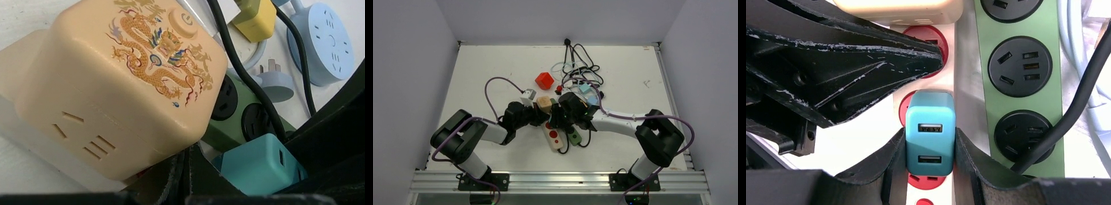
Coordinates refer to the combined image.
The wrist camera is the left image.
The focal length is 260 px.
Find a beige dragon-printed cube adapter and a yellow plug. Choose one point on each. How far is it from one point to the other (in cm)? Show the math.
Beige dragon-printed cube adapter: at (128, 75), depth ≈ 7.8 cm
Yellow plug: at (254, 11), depth ≈ 22.6 cm
Offset in the image plane ≈ 9.6 cm
Depth offset = 22.6 - 7.8 = 14.8 cm
Total distance = √(offset in the image plane² + depth offset²) = √(9.6² + 14.8²) = 17.6 cm
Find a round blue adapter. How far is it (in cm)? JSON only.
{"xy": [324, 45], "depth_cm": 29.9}
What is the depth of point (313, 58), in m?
0.288
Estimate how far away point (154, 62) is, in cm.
8.6
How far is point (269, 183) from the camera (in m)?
0.129
